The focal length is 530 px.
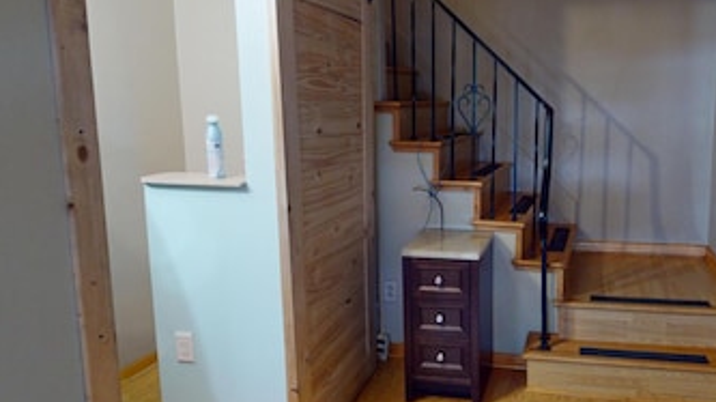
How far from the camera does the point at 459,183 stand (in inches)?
107

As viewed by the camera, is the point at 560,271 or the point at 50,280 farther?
the point at 560,271

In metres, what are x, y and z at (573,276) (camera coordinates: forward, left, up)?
(3.02, -1.31, -0.46)

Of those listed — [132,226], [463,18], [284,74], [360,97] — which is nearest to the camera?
[284,74]

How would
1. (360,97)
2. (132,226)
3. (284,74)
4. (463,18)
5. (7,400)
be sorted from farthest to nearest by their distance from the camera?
(463,18)
(132,226)
(360,97)
(284,74)
(7,400)

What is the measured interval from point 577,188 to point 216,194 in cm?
248

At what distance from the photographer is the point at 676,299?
100 inches

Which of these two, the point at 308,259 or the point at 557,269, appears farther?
the point at 557,269

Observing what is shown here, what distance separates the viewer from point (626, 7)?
3.20 meters

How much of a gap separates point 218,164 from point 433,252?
977 millimetres

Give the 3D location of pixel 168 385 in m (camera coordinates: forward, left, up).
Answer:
(2.41, 0.72, -0.74)

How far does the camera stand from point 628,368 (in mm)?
2342

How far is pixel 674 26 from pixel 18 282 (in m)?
3.54

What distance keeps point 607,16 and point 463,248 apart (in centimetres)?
204

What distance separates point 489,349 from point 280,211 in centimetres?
139

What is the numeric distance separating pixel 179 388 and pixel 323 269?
2.39 feet

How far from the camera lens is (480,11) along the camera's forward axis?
3582 millimetres

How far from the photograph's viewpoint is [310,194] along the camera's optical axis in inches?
86.6

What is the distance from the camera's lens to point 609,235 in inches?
138

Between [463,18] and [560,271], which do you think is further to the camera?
[463,18]

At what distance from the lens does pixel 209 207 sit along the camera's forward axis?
2188mm

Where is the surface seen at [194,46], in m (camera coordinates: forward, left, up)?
(3.18, 0.85, 0.86)

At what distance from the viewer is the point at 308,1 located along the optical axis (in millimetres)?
2104
